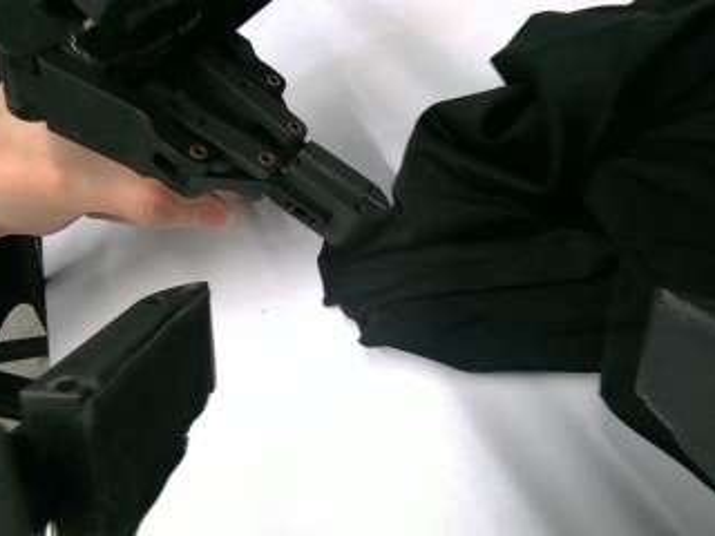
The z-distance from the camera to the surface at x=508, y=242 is one hundred sixty millimetres.
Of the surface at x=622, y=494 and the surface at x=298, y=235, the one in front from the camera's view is the surface at x=622, y=494.
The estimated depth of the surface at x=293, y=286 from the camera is two hundred thirteen millimetres.
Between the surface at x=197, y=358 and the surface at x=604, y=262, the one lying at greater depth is the surface at x=604, y=262.
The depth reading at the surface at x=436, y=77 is two hundred twenty-seven millimetres.
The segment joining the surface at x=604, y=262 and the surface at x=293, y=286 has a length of one hundred twenty-four millimetres.
